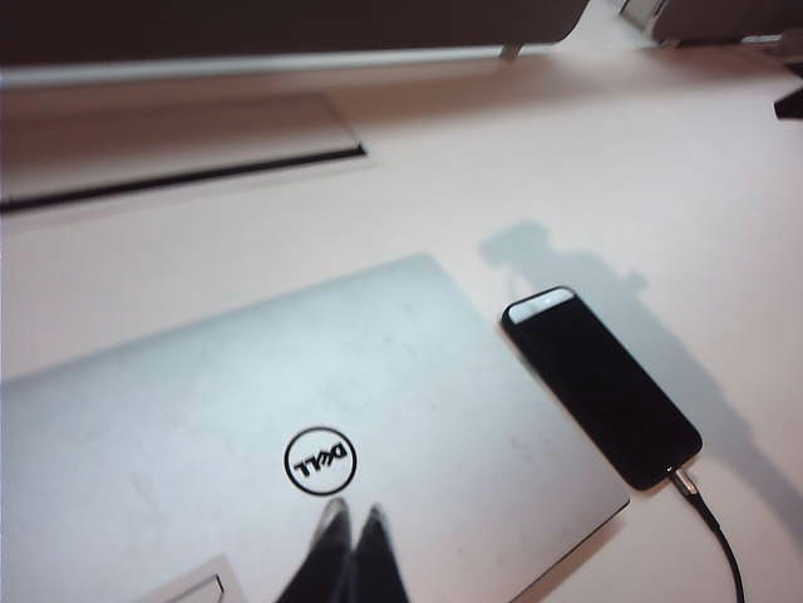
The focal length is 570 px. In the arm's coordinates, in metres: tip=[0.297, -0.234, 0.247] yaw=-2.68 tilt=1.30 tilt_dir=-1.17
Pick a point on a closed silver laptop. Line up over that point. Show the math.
Closed silver laptop: pixel (251, 429)
Going straight down, the gripper lands: below the image
Offset right in the image: about -0.036 m
Offset up in the image: about 0.134 m
Image right, in the arm's axes = (cos(yaw), sin(yaw)) = (cos(-2.68), sin(-2.68)) = (-0.895, -0.445)
Image up, in the arm's axes = (-sin(yaw), cos(yaw)) = (0.445, -0.895)
Move = offset right * image right + offset up * image up = -0.036 * (-0.895, -0.445) + 0.134 * (0.445, -0.895) = (0.092, -0.104) m
New position = tip + move = (0.297, -0.234) + (0.092, -0.104) = (0.389, -0.338) m
Distance to move = sqrt(0.092^2 + (-0.104)^2) = 0.139 m
Lined up to begin with (within 0.02 m)? 0.139 >= 0.02, so no
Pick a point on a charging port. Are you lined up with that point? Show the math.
Charging port: pixel (671, 472)
Going straight down, the gripper lands: below the image
Offset right in the image: about 0.247 m
Offset up in the image: about 0.162 m
Image right, in the arm's axes = (cos(yaw), sin(yaw)) = (cos(-2.68), sin(-2.68)) = (-0.895, -0.445)
Image up, in the arm's axes = (-sin(yaw), cos(yaw)) = (0.445, -0.895)
Move = offset right * image right + offset up * image up = 0.247 * (-0.895, -0.445) + 0.162 * (0.445, -0.895) = (-0.149, -0.255) m
New position = tip + move = (0.297, -0.234) + (-0.149, -0.255) = (0.148, -0.489) m
Distance to move = sqrt((-0.149)^2 + (-0.255)^2) = 0.295 m
Lined up (within 0.02 m)? 0.295 >= 0.02, so no
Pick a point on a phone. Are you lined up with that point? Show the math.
Phone: pixel (602, 388)
Going straight down, the gripper lands: below the image
Offset right in the image: about 0.199 m
Offset up in the image: about 0.214 m
Image right, in the arm's axes = (cos(yaw), sin(yaw)) = (cos(-2.68), sin(-2.68)) = (-0.895, -0.445)
Image up, in the arm's axes = (-sin(yaw), cos(yaw)) = (0.445, -0.895)
Move = offset right * image right + offset up * image up = 0.199 * (-0.895, -0.445) + 0.214 * (0.445, -0.895) = (-0.083, -0.280) m
New position = tip + move = (0.297, -0.234) + (-0.083, -0.280) = (0.214, -0.514) m
Distance to move = sqrt((-0.083)^2 + (-0.280)^2) = 0.292 m
Lined up (within 0.02 m)? 0.292 >= 0.02, so no
